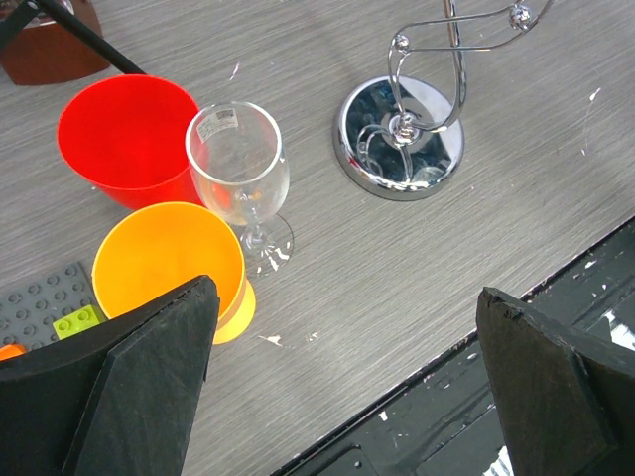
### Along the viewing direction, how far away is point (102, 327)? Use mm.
Close to 103mm.

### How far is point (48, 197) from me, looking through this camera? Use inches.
Approximately 16.9in.

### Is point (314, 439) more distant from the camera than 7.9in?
yes

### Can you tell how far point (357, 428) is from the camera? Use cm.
Somewhere near 39.5cm.

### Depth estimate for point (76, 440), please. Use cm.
Around 7.6cm.

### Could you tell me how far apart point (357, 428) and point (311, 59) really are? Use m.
Somewhere around 0.397m.

